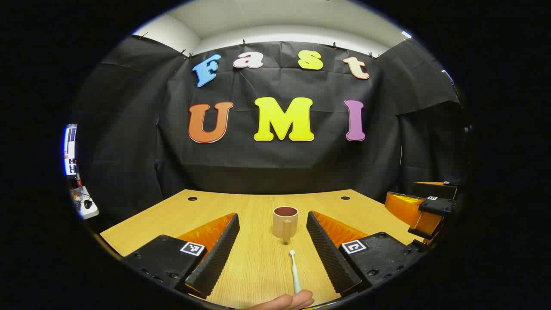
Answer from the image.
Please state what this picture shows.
A fisheye view shows a gripper's two jaws on either side of a cup on a wooden table, with colourful letters on a black backdrop behind it.
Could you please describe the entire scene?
A wooden table stands before a black backdrop decorated with colourful letters reading "Fast UMI". A cup sits on the table between the two jaws of a gripper, each of which bears a black and white marker. Nearer the camera, fingertips are visible beside a slender, pale object that resembles a toothbrush.
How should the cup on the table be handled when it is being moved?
Grip it gently and keep it upright.
What's the z-distance of the beige cup seen at (285, 223) from the camera in inches?
11.8
